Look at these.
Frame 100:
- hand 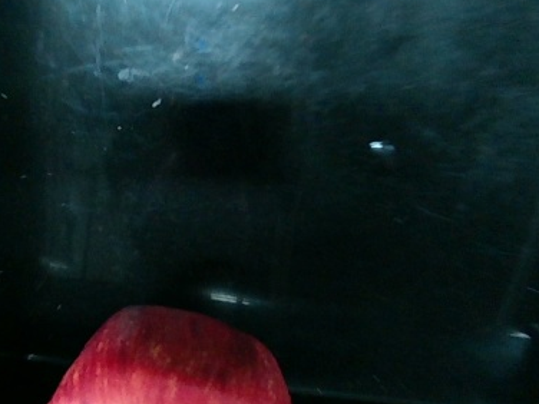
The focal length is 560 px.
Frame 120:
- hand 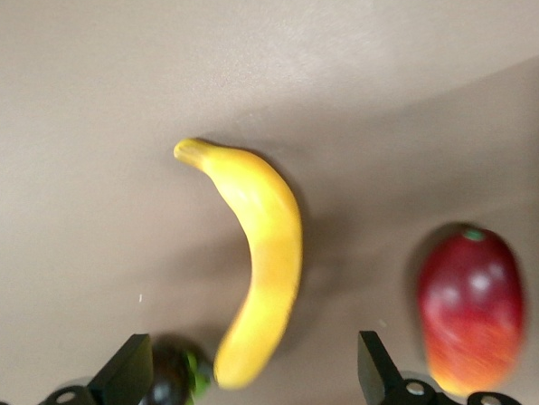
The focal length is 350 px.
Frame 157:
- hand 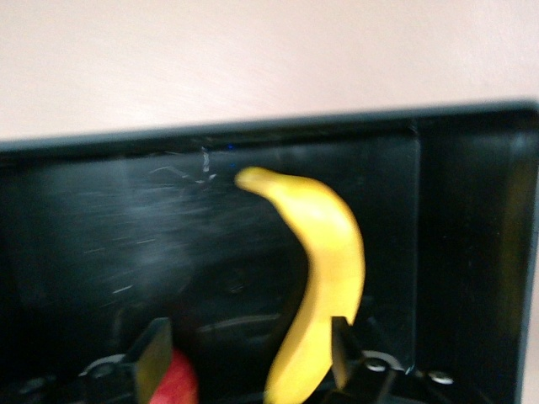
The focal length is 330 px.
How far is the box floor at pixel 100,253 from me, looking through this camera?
239 millimetres
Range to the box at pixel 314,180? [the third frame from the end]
223 millimetres
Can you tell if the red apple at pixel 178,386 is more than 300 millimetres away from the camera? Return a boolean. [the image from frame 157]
false
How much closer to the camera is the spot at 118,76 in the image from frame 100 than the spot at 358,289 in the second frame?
58 millimetres
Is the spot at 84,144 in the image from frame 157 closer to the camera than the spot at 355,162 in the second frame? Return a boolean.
true
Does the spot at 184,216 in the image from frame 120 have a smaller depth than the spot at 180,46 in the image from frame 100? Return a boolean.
false
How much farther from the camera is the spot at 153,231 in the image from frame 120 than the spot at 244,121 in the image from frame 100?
48 millimetres
